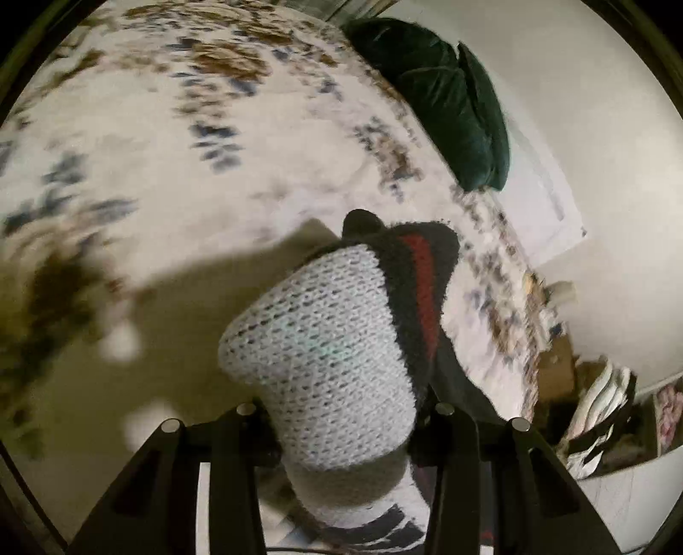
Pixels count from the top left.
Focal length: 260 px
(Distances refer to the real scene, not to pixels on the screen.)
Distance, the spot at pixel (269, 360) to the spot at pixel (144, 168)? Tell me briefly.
Estimated: 8.8 in.

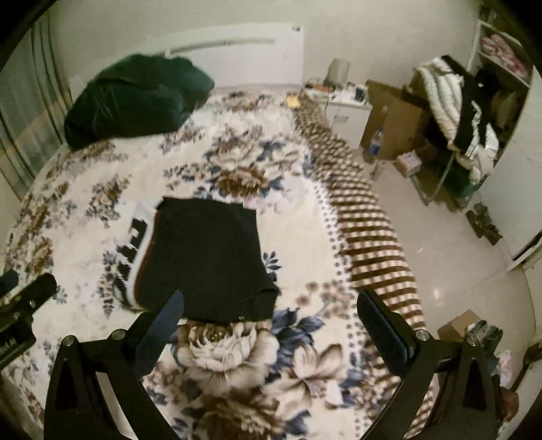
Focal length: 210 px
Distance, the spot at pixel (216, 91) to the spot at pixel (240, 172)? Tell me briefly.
Estimated: 26.3 in.

